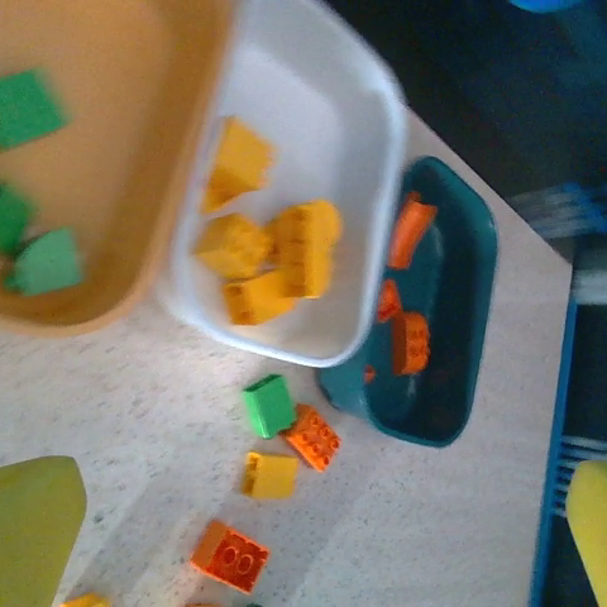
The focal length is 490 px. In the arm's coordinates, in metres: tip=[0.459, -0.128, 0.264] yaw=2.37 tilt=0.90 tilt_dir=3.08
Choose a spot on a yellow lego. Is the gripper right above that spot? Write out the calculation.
Yellow lego: pixel (271, 474)
Where the gripper would land: (21, 382)
Error right in the image ≈ 0.166 m
Error up in the image ≈ -0.079 m
Image right, in the arm's axes = (cos(yaw), sin(yaw)) = (cos(2.37), sin(2.37)) = (-0.717, 0.697)
Image up, in the arm's axes = (-sin(yaw), cos(yaw)) = (-0.697, -0.717)
Move = error right × image right + error up × image up = 0.166 × (-0.717, 0.697) + (-0.079) × (-0.697, -0.717) = (-0.064, 0.172) m
Target = tip + move = (0.459, -0.128) + (-0.064, 0.172) = (0.395, 0.044) m
Distance to move = √((-0.064)² + 0.172²) = 0.184 m
Lined up (within 0.02 m)? 0.184 ≥ 0.02, so no
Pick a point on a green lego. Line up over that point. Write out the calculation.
Green lego: pixel (271, 407)
Where the gripper would land: (21, 382)
Error right in the image ≈ 0.164 m
Error up in the image ≈ -0.028 m
Image right, in the arm's axes = (cos(yaw), sin(yaw)) = (cos(2.37), sin(2.37)) = (-0.717, 0.697)
Image up, in the arm's axes = (-sin(yaw), cos(yaw)) = (-0.697, -0.717)
Move = error right × image right + error up × image up = 0.164 × (-0.717, 0.697) + (-0.028) × (-0.697, -0.717) = (-0.098, 0.134) m
Target = tip + move = (0.459, -0.128) + (-0.098, 0.134) = (0.361, 0.006) m
Distance to move = √((-0.098)² + 0.134²) = 0.166 m
Lined up to begin with (within 0.02 m)? 0.166 ≥ 0.02, so no
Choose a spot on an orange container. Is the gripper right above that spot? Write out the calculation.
Orange container: pixel (133, 66)
Where the gripper would land: (21, 382)
Error right in the image ≈ 0.052 m
Error up in the image ≈ 0.199 m
Image right, in the arm's axes = (cos(yaw), sin(yaw)) = (cos(2.37), sin(2.37)) = (-0.717, 0.697)
Image up, in the arm's axes = (-sin(yaw), cos(yaw)) = (-0.697, -0.717)
Move = error right × image right + error up × image up = 0.052 × (-0.717, 0.697) + 0.199 × (-0.697, -0.717) = (-0.176, -0.106) m
Target = tip + move = (0.459, -0.128) + (-0.176, -0.106) = (0.283, -0.234) m
Distance to move = √((-0.176)² + (-0.106)²) = 0.205 m
Lined up (within 0.02 m)? 0.205 ≥ 0.02, so no
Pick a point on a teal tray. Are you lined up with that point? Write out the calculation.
Teal tray: pixel (423, 407)
Where the gripper would land: (21, 382)
Error right in the image ≈ 0.347 m
Error up in the image ≈ -0.046 m
Image right, in the arm's axes = (cos(yaw), sin(yaw)) = (cos(2.37), sin(2.37)) = (-0.717, 0.697)
Image up, in the arm's axes = (-sin(yaw), cos(yaw)) = (-0.697, -0.717)
Move = error right × image right + error up × image up = 0.347 × (-0.717, 0.697) + (-0.046) × (-0.697, -0.717) = (-0.217, 0.275) m
Target = tip + move = (0.459, -0.128) + (-0.217, 0.275) = (0.242, 0.147) m
Distance to move = √((-0.217)² + 0.275²) = 0.350 m
Lined up (within 0.02 m)? 0.350 ≥ 0.02, so no
